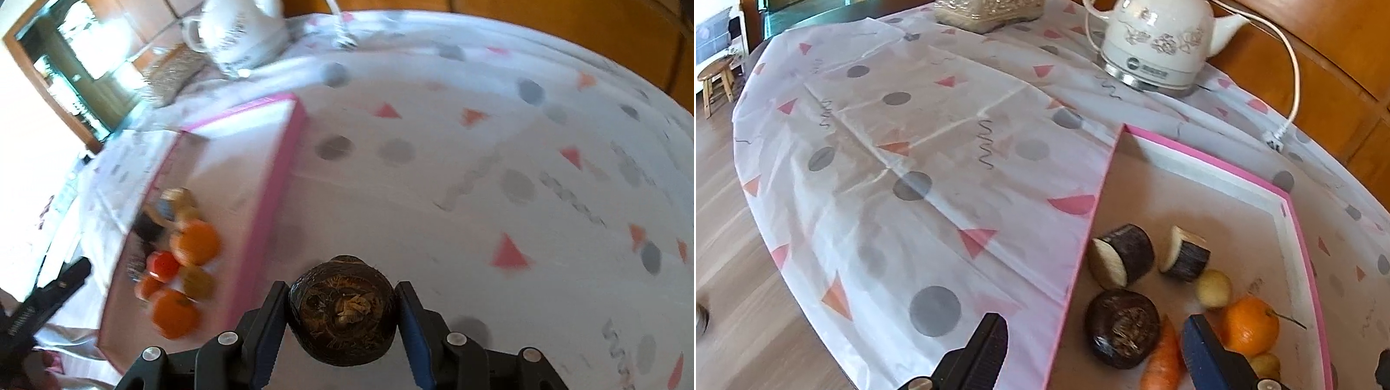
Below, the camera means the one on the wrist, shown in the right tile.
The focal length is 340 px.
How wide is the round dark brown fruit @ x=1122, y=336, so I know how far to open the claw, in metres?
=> 0.043 m.
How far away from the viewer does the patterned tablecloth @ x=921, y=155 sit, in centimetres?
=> 24.3 cm.
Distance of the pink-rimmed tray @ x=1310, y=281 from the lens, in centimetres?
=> 23.4 cm.
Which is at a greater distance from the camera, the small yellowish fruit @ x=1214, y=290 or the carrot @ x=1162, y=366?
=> The small yellowish fruit.
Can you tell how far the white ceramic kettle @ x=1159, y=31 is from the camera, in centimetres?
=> 36.7 cm.
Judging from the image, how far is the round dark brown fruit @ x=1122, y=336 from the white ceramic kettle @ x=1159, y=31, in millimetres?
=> 370 mm.
